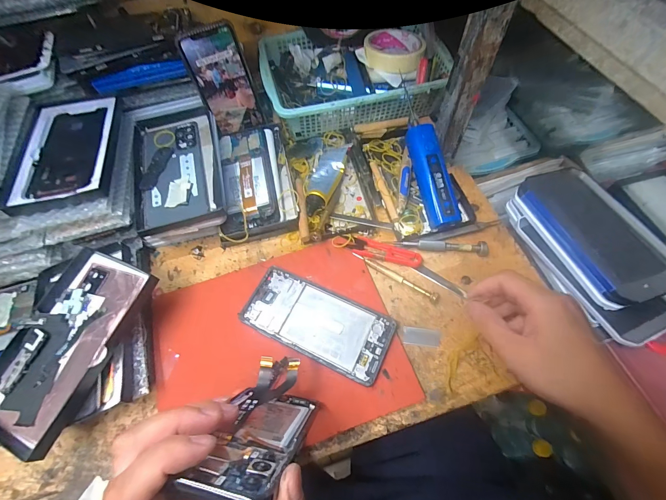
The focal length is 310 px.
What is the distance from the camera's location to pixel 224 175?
41.0 centimetres

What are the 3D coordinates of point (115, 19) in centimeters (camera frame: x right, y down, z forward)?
(-27.6, -29.2, 39.7)

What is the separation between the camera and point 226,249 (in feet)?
1.318

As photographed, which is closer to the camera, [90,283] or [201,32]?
[90,283]

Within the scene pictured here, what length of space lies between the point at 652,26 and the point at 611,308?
0.259 metres

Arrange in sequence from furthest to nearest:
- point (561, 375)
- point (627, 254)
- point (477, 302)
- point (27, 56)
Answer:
point (27, 56) → point (627, 254) → point (477, 302) → point (561, 375)

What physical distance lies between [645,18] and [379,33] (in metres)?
0.342

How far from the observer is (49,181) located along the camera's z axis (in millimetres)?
326

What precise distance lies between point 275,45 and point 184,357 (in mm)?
464

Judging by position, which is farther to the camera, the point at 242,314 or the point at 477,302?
the point at 242,314

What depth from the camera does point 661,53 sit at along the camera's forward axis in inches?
8.07

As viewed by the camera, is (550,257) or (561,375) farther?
(550,257)

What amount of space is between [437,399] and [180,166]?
389mm

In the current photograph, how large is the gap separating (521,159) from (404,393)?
0.487 metres

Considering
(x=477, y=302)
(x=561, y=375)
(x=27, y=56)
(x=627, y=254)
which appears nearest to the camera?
(x=561, y=375)

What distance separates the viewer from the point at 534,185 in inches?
15.14

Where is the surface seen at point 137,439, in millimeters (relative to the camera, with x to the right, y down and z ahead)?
(-106, 102, 169)

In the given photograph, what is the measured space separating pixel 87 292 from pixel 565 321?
1.459 feet

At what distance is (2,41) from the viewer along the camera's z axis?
361 mm

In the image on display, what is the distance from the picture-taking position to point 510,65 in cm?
62.5

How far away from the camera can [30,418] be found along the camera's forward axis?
11.01 inches

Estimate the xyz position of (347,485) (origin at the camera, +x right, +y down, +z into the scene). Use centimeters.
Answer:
(1.9, 32.6, 43.4)

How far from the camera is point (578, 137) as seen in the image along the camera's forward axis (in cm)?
57.4
